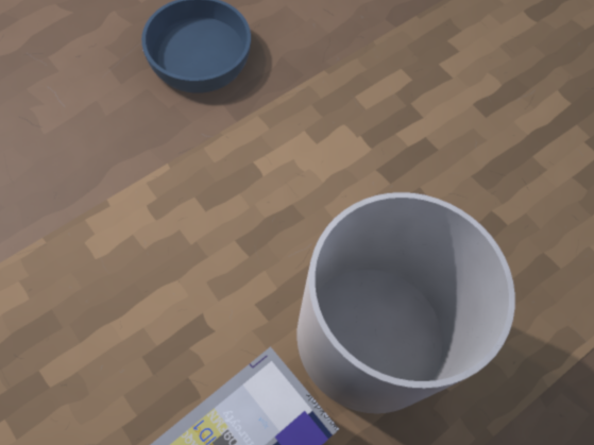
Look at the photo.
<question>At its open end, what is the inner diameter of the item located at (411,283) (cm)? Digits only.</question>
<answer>9</answer>
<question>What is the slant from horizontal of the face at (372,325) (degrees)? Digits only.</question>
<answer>0</answer>
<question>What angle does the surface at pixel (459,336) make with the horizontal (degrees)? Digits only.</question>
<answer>89</answer>
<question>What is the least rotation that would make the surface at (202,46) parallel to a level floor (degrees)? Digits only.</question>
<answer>0</answer>
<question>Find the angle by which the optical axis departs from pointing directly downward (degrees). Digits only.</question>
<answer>26</answer>
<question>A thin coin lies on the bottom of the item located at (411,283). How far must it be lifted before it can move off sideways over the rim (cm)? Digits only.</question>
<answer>9</answer>
